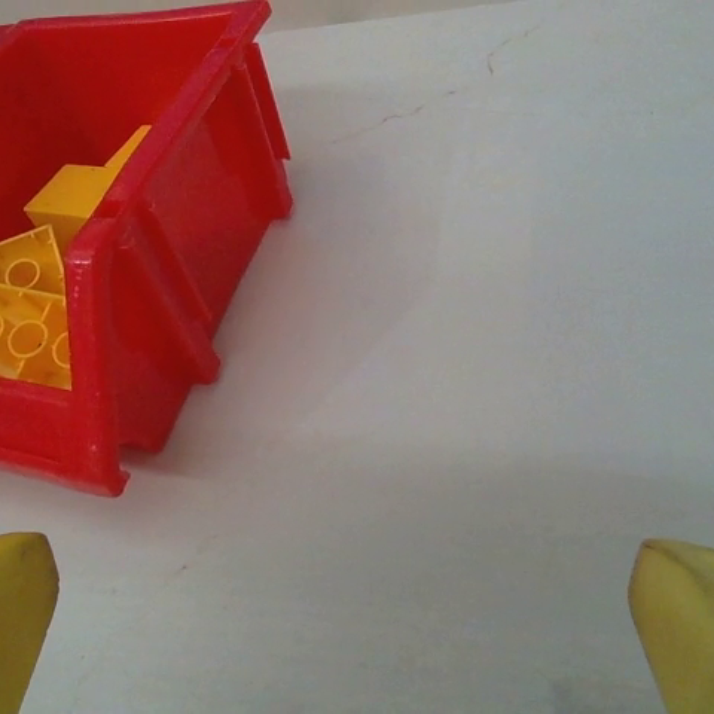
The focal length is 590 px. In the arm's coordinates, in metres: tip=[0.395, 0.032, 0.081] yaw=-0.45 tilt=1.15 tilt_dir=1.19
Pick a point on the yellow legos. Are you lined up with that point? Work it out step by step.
Yellow legos: at (5, 320)
Spot straight below the gripper: (387, 658)
Gap right in the picture ≈ -0.120 m
Gap up in the picture ≈ 0.100 m
Picture right, in the arm's axes = (cos(yaw), sin(yaw)) = (cos(-0.45), sin(-0.45)) = (0.900, -0.435)
Picture up, in the arm's axes = (-sin(yaw), cos(yaw)) = (0.435, 0.900)
Move = gap right × picture right + gap up × picture up = -0.120 × (0.900, -0.435) + 0.100 × (0.435, 0.900) = (-0.065, 0.142) m
Goal = tip + move = (0.395, 0.032) + (-0.065, 0.142) = (0.330, 0.174) m
Distance to move = √((-0.065)² + 0.142²) = 0.156 m
Lined up (within 0.02 m)? 0.156 ≥ 0.02, so no
